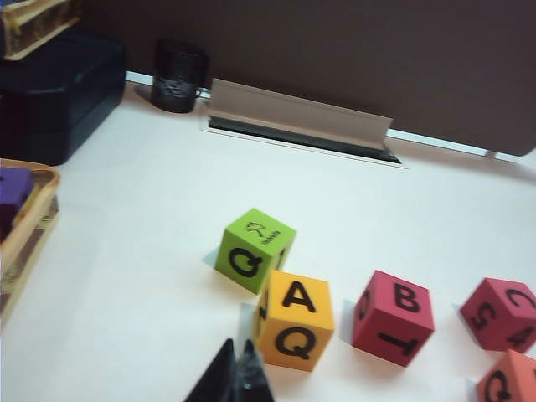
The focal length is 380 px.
| the yellow block at pixel [295, 321] distance (gripper tips) | 7 inches |
